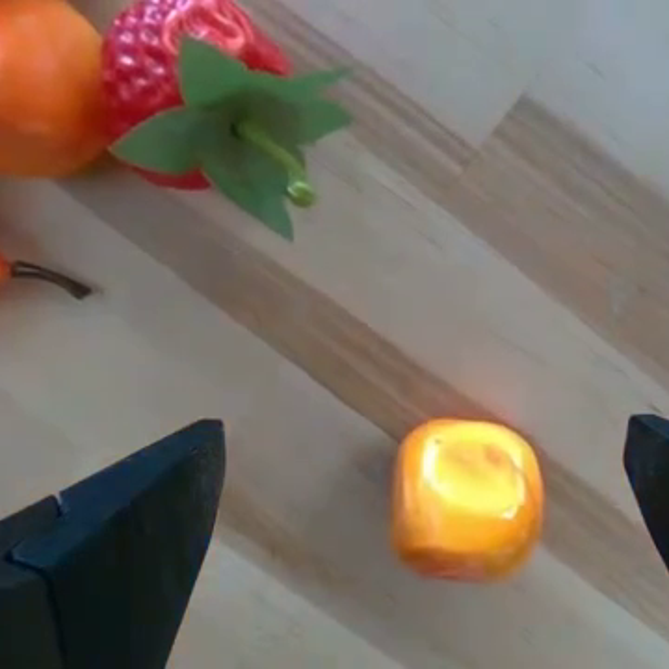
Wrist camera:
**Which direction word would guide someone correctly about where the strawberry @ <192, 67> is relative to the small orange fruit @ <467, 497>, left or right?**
Left

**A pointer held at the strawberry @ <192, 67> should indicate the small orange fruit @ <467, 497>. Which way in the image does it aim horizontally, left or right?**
Right

